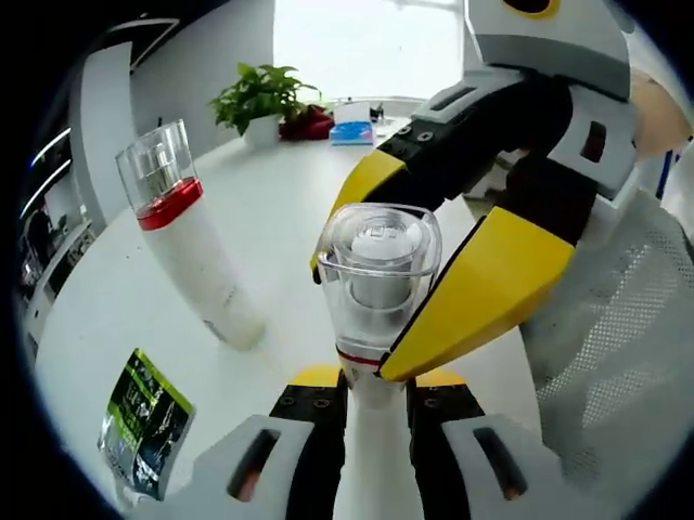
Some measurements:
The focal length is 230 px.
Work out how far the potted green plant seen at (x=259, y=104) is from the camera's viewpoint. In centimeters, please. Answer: About 53.6 cm
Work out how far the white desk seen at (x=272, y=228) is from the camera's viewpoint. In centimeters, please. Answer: About 28.7 cm
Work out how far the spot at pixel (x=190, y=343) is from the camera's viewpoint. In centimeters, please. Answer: About 15.4 cm
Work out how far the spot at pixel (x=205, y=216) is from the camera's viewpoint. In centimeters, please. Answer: About 9.9 cm
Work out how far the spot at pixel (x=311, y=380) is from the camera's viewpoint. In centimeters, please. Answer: About 8.9 cm
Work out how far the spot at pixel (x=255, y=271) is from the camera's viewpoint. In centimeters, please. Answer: About 22.5 cm
